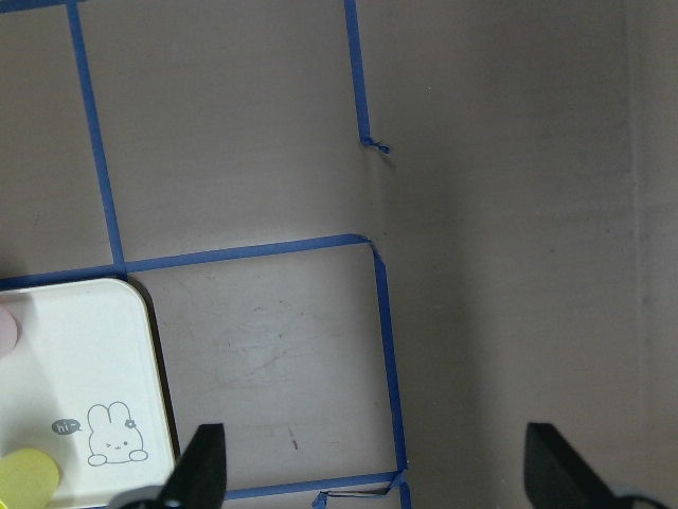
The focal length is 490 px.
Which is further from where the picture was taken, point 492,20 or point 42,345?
point 42,345

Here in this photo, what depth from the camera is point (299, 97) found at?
1.423 feet

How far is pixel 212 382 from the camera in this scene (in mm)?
471

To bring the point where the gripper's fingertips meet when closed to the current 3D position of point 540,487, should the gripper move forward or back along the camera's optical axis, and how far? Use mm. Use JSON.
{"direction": "back", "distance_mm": 26}

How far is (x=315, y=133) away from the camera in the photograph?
438 mm

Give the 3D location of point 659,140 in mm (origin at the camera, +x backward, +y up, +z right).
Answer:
(-440, 104, 285)

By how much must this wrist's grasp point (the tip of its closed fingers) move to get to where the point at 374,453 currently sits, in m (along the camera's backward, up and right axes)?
(-0.321, -0.135, 0.020)

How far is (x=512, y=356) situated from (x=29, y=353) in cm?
45.9

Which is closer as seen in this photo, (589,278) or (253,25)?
(253,25)

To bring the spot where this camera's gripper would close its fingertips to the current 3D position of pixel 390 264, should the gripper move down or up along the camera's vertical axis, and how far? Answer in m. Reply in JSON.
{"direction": "up", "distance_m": 0.050}

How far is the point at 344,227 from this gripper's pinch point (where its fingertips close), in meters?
0.302

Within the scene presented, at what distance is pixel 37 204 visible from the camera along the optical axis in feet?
1.466

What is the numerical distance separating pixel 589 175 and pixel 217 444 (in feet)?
1.384

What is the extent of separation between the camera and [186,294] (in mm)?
459

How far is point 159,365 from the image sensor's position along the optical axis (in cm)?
46.9

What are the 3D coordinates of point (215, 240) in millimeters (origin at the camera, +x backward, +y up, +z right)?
(-452, 15, -116)

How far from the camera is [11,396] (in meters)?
0.471

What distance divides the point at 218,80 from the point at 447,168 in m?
0.217

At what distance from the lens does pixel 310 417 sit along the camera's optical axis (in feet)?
1.563

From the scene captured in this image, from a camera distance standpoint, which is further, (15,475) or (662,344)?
(662,344)

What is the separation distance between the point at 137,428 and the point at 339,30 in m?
0.415

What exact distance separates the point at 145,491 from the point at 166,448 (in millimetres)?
52

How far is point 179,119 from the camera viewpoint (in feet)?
1.432

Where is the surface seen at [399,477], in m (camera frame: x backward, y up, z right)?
(-0.485, -0.218, 0.058)

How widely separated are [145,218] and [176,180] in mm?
45
